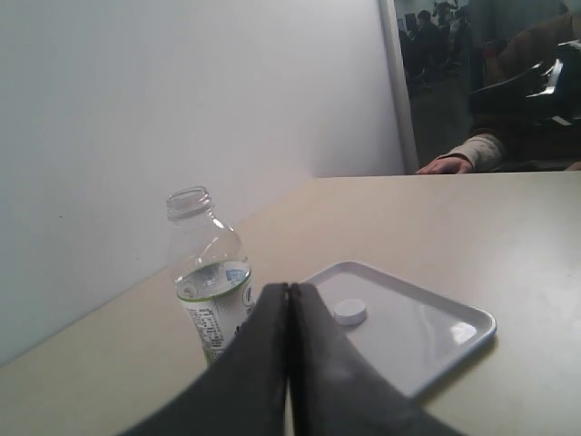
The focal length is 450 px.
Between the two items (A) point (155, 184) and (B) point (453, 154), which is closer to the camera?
(A) point (155, 184)

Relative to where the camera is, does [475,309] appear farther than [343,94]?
No

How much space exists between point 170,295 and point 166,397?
0.243m

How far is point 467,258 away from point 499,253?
0.040 meters

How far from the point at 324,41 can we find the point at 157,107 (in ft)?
1.752

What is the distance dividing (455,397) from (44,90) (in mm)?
639

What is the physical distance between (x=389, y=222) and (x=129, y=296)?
45.3 centimetres

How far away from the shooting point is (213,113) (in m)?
0.877

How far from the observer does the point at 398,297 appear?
0.542m

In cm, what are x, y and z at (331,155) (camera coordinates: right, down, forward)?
(11.5, -11.2, 119.2)

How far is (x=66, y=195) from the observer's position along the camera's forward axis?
674 millimetres

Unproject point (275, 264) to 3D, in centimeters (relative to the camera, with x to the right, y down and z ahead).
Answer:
(-2.1, 10.8, 71.6)

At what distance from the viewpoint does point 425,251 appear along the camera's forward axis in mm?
638

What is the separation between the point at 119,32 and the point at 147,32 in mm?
52

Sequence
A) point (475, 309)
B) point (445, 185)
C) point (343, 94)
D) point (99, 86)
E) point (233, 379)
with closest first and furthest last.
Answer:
point (233, 379), point (475, 309), point (99, 86), point (445, 185), point (343, 94)

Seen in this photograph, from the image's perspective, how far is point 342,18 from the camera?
3.899ft

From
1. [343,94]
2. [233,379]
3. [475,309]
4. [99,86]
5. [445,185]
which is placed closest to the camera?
[233,379]

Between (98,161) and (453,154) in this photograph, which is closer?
(98,161)

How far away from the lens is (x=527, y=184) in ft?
2.515

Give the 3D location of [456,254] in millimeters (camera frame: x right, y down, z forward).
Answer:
(226, 77, 608)

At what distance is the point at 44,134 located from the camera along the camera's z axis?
644 mm

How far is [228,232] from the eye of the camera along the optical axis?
1.254ft

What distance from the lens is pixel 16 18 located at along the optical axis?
1.999 feet
